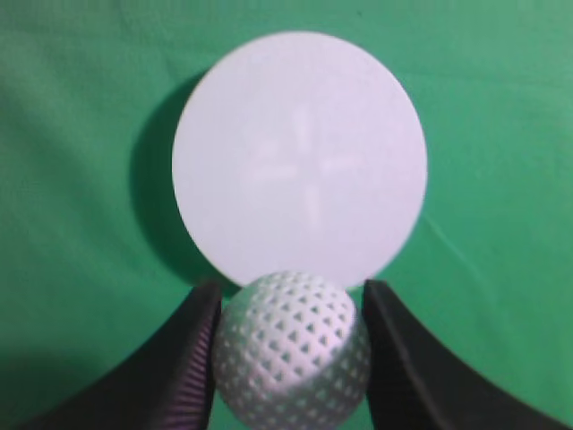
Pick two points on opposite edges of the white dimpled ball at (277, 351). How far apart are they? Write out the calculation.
Actual size: about 3.4 cm
Opposite edges: (215, 351), (369, 351)
Size in pixels = 369 - 215 = 154 px
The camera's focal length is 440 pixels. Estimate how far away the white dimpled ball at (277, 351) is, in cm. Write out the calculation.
Depth = focal length * actual size / size in pixels = 440 * 3.4 / 154 = 9.7 cm
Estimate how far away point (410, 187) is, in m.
0.21
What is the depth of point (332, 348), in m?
0.09
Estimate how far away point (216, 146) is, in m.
0.20
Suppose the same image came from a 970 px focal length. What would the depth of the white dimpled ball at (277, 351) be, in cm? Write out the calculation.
Depth = focal length * actual size / size in pixels = 970 * 3.4 / 154 = 21.4 cm
